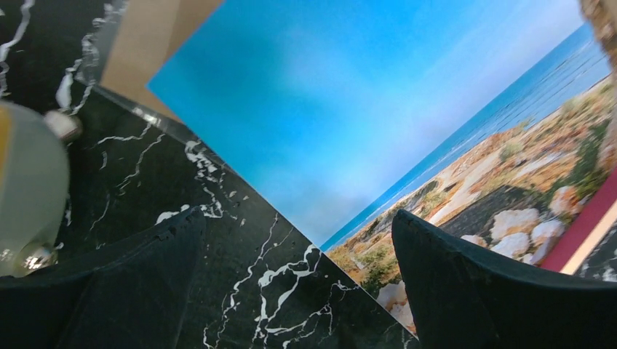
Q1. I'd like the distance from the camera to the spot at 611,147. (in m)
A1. about 0.279 m

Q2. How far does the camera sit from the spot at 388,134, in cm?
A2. about 25.9 cm

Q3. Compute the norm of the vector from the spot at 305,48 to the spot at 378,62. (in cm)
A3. about 5.7 cm

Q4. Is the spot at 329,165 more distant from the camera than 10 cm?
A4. yes

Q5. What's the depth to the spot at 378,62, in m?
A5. about 0.240 m

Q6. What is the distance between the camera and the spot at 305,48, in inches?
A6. about 9.2 in

